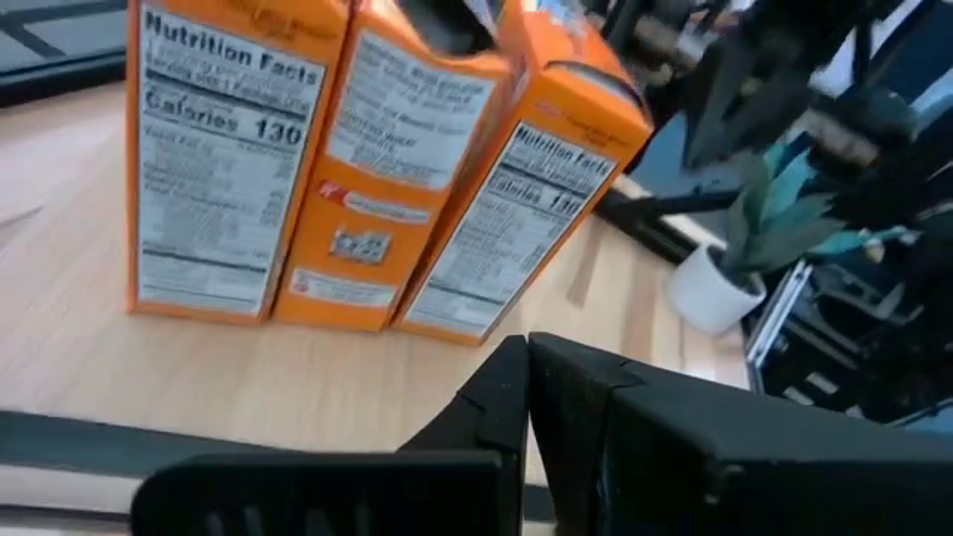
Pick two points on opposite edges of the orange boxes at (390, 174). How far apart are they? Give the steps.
True span ≈ 3.8 cm
Edges: (318, 155), (450, 191)
Apparent span = √((450 − 318)² + (191 − 155)²) = 137 px
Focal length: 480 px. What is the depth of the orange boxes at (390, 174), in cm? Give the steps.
Distance from the camera = focal length × true span ÷ apparent span = 480 × 3.8 ÷ 137 = 13.3 cm
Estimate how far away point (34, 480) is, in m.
0.121
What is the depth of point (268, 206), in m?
0.139
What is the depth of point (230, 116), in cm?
11.8
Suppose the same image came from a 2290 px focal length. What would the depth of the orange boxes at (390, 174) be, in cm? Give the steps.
Distance from the camera = focal length × true span ÷ apparent span = 2290 × 3.8 ÷ 137 = 63.5 cm
